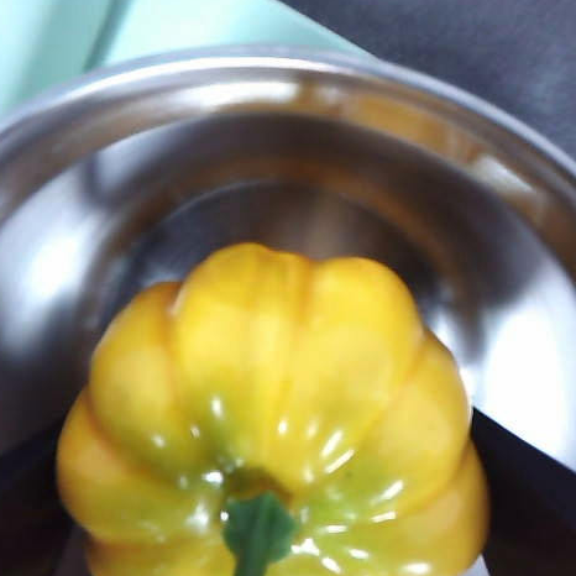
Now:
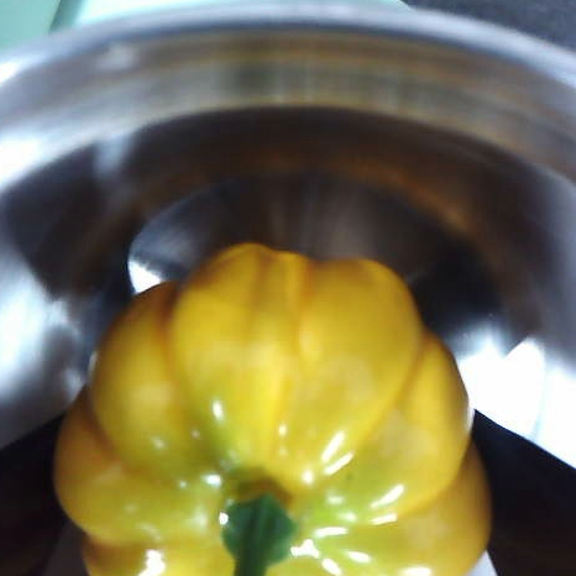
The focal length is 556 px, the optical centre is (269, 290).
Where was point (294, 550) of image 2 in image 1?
moved
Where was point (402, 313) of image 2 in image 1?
moved
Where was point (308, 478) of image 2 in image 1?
moved
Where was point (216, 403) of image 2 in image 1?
moved
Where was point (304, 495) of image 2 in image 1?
moved
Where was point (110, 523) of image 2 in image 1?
moved
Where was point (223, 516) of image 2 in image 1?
moved
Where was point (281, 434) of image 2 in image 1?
moved
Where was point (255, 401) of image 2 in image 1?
moved
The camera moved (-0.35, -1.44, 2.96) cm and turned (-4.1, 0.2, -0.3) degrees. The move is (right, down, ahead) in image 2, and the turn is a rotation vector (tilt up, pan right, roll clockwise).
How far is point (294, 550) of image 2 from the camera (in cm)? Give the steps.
In image 1: it moved, so can't triangulate
Depth by eye ≈ 8.6 cm
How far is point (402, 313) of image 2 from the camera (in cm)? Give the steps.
In image 1: it moved, so can't triangulate
Depth by eye ≈ 9.2 cm
